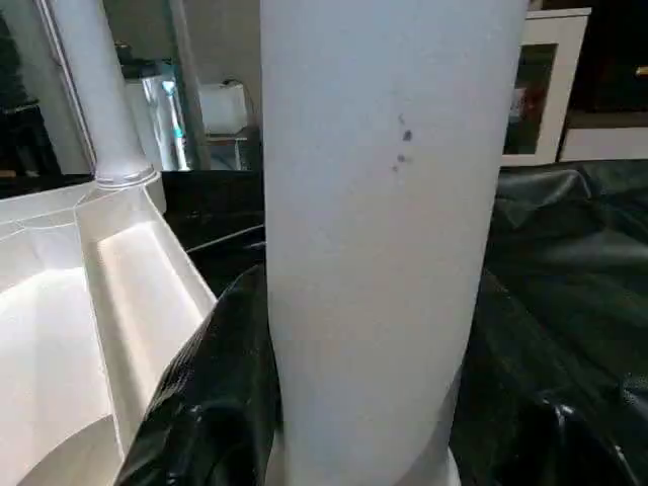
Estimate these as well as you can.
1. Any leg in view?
yes
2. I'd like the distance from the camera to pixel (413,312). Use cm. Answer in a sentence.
Pixel (413,312) sits about 6.8 cm away.
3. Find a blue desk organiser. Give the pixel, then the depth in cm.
I don't see any blue desk organiser in this image.
